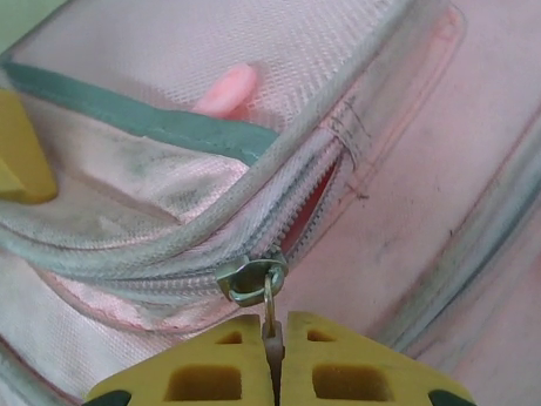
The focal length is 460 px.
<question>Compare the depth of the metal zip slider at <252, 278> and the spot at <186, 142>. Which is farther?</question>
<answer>The spot at <186, 142></answer>
